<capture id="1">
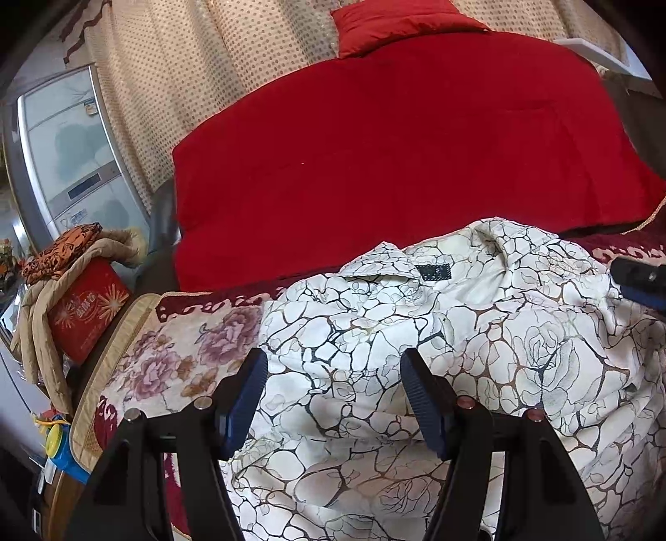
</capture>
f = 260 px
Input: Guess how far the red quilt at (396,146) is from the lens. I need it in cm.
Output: 41.1 centimeters
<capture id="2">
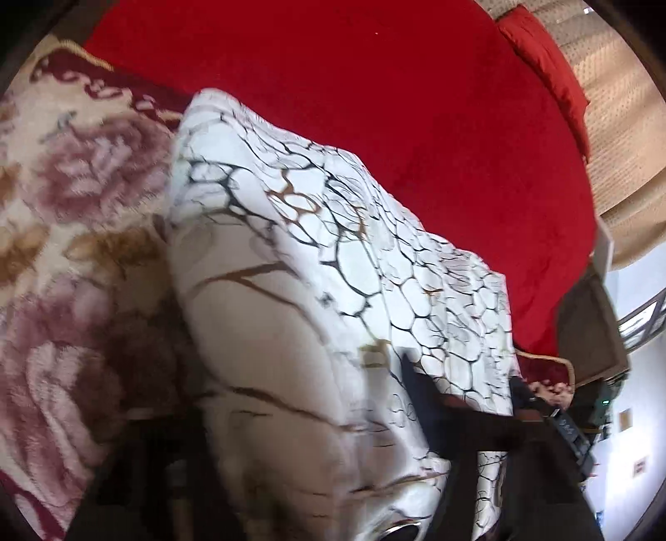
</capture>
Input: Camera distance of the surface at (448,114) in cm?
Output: 29.1 centimeters
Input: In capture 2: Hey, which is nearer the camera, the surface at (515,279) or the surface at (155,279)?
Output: the surface at (155,279)
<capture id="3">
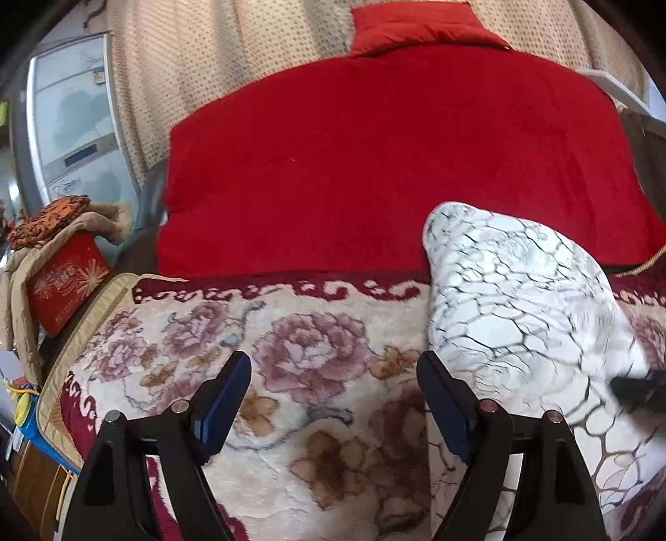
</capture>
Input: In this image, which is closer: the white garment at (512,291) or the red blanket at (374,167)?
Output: the white garment
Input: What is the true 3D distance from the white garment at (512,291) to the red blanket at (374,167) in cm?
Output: 34.7 centimeters
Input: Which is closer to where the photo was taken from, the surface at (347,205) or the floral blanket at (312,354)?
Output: the floral blanket at (312,354)
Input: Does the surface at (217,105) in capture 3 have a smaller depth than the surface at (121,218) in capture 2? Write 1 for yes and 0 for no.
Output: 0
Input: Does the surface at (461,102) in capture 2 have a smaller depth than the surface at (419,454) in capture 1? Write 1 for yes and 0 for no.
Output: 0
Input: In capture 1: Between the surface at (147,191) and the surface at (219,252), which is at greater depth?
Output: the surface at (147,191)
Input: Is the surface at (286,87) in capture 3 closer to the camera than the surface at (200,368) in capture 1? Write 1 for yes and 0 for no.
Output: 0
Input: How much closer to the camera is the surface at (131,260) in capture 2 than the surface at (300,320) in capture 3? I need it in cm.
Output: 23.4 centimeters
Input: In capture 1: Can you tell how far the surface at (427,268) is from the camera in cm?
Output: 32.7 centimeters
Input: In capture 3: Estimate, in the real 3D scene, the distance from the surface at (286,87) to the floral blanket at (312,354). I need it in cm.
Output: 60.7 centimeters
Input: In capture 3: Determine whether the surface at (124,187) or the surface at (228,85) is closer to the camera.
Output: the surface at (228,85)
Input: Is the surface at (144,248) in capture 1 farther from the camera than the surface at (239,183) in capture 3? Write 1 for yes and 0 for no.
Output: 1
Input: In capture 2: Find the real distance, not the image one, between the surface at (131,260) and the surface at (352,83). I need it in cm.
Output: 31.3 centimeters
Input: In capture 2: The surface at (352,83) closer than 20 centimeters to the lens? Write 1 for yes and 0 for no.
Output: 0
